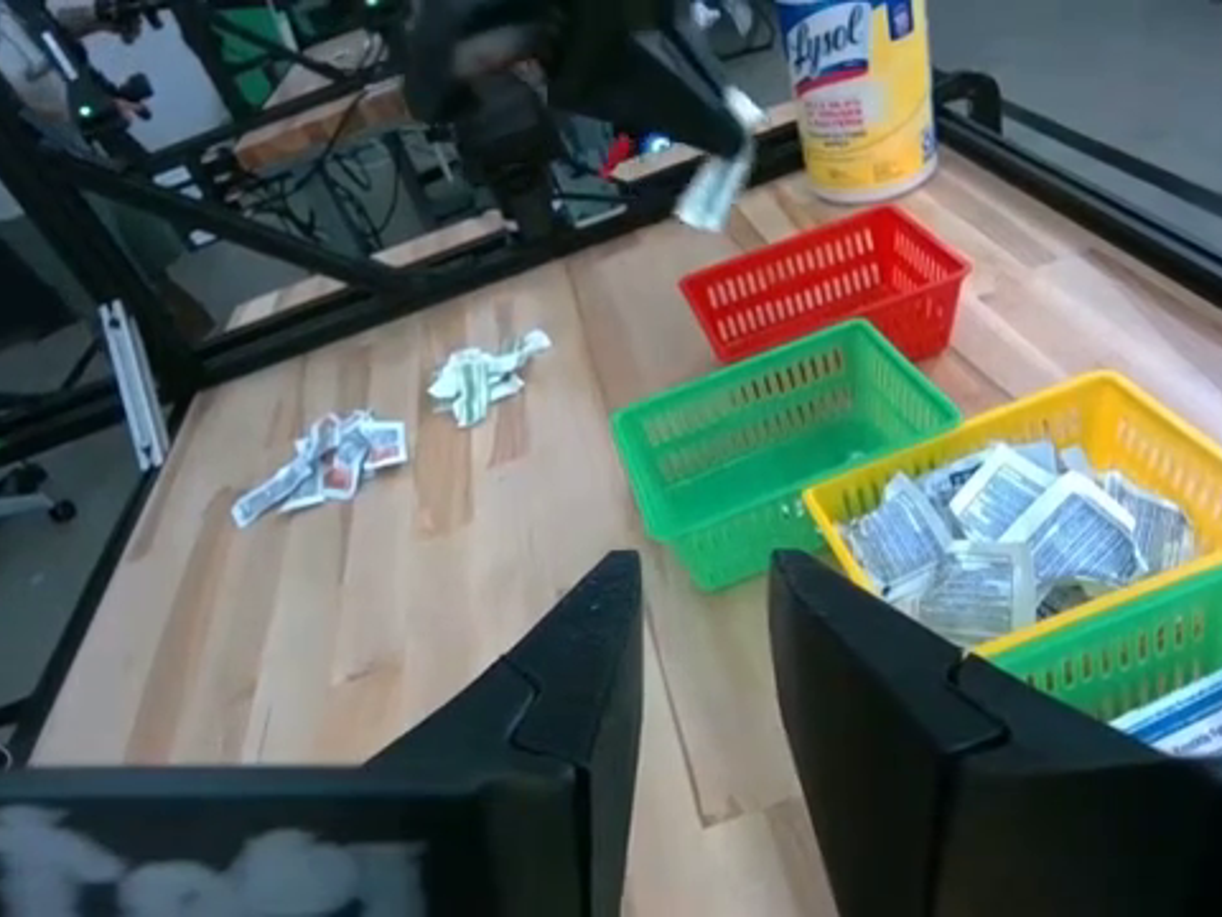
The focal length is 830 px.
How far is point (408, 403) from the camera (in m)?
0.649
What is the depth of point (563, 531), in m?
0.484
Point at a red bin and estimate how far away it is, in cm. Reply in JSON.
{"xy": [866, 268], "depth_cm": 56.3}
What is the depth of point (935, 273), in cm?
49.9
